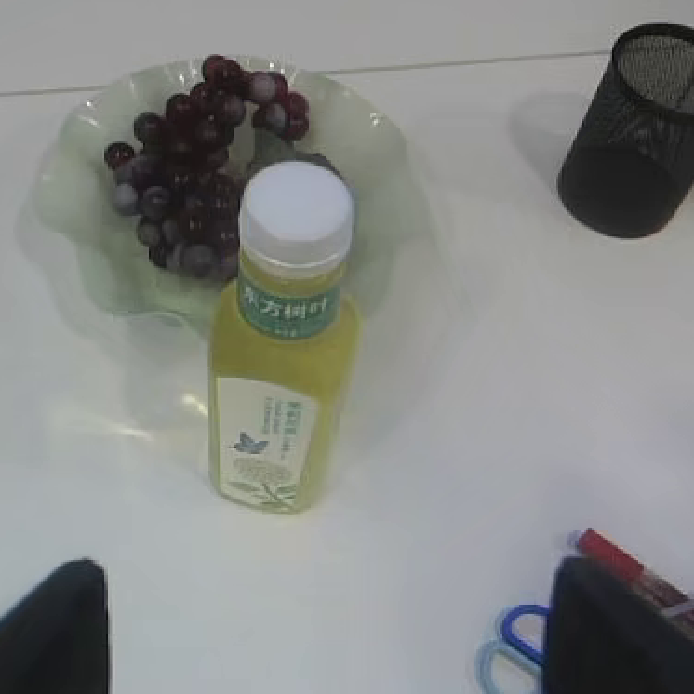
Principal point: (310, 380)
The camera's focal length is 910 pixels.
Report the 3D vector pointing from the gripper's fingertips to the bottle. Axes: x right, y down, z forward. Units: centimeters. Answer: [-1.3, -5.2, 22.8]
